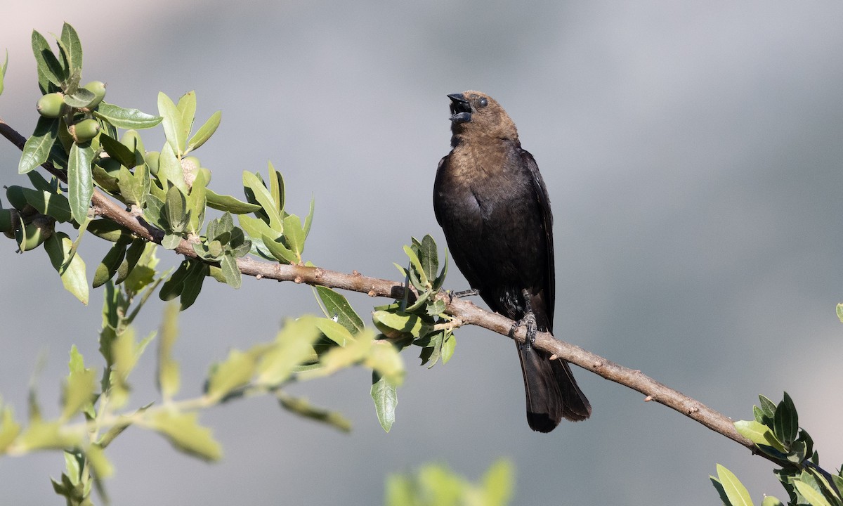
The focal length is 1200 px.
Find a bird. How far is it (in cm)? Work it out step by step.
Position in the image: (506, 243)
Endpoints: (461, 93), (555, 427)
Size in pixels = √((555 − 461)² + (427 − 93)²) = 347 px
Physical size ≈ 17.5 cm
Depth = focal length × physical size ÷ size in pixels = 1200 × 17.5 ÷ 347 = 60.5 cm
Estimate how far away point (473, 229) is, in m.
0.596
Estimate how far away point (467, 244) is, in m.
0.600
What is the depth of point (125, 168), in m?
0.360
